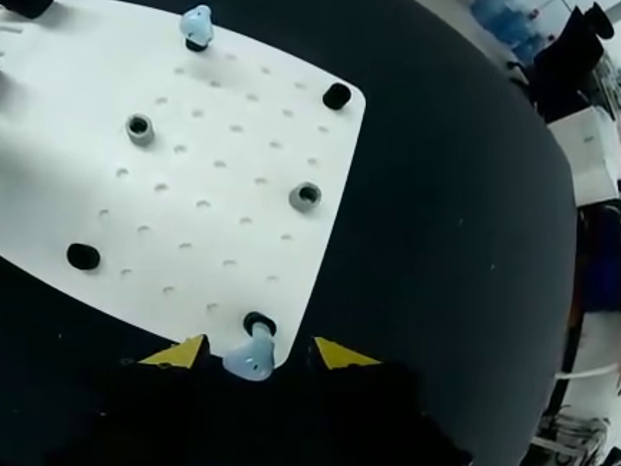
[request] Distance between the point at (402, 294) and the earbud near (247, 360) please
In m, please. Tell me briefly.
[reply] Approximately 0.11 m.
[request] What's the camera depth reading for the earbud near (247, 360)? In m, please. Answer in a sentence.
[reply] I'd estimate 0.09 m.
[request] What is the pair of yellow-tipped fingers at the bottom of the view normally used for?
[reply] Gripping and picking up objects
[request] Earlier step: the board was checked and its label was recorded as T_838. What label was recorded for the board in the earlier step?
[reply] T_838
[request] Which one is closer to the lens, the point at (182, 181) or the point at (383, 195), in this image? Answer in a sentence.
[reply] Pretty sure it's the point at (182, 181).
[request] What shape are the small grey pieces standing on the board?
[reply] They are short, round cylinders with a hole in the top.
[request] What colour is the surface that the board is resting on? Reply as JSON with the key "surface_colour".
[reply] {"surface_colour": "black"}
